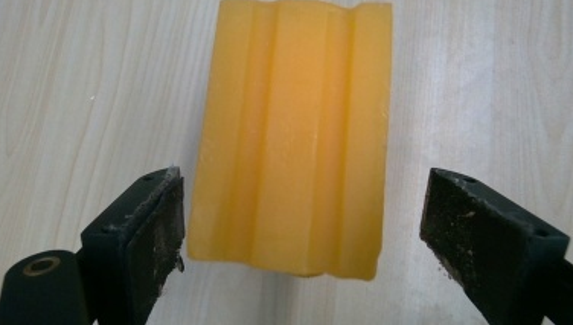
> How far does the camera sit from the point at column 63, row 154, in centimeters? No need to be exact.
22 cm.
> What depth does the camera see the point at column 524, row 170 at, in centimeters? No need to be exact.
20 cm.
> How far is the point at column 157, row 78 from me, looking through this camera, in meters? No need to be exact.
0.22 m.
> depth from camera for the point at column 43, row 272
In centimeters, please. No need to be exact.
6 cm.
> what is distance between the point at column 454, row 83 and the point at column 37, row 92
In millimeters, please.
284 mm.
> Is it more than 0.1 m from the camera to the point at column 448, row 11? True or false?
True.
